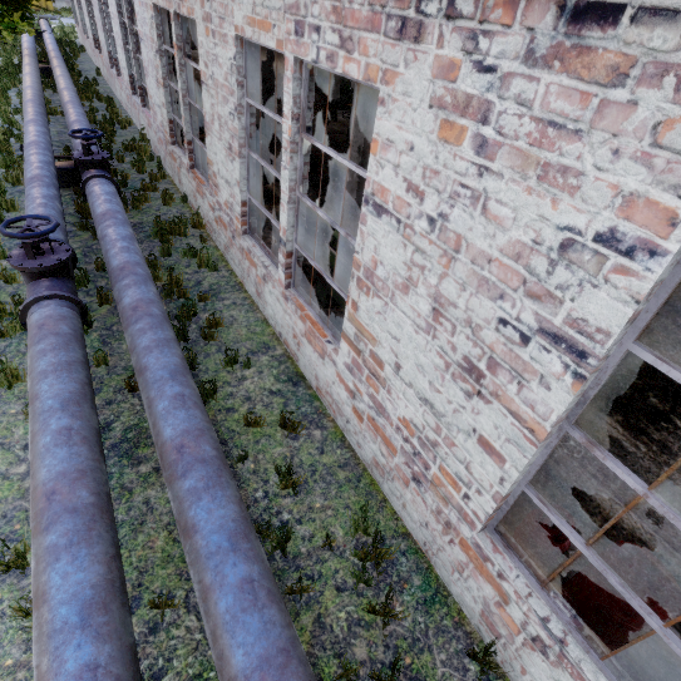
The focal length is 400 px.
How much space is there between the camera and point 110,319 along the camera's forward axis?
7.09 metres

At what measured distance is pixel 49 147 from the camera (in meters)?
9.80

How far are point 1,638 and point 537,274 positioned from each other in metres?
5.40

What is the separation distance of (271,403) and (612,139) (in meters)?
5.17

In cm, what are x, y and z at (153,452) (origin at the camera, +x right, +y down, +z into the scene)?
(-239, 142, 528)

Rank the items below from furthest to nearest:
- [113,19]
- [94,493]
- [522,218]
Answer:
[113,19] > [94,493] > [522,218]

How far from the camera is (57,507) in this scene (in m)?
3.39

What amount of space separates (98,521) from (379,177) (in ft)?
12.5

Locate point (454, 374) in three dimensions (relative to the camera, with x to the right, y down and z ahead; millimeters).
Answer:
(993, 286, 3465)

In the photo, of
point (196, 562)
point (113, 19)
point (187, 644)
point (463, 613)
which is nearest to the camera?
point (196, 562)

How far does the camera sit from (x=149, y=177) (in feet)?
38.8

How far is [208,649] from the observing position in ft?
12.6

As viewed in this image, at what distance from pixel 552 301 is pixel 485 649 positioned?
358cm

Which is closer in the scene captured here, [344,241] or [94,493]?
[94,493]

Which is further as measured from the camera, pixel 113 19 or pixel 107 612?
pixel 113 19

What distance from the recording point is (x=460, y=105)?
8.83 ft

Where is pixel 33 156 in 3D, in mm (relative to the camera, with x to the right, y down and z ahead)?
(-6816, -4116, 8923)

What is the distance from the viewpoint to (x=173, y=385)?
4.48 m

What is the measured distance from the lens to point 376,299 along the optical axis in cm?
421

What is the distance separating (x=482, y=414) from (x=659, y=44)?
8.26ft

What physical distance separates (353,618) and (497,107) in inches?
184

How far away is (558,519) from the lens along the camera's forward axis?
10.1 feet

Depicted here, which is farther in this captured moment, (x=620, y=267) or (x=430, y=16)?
(x=430, y=16)
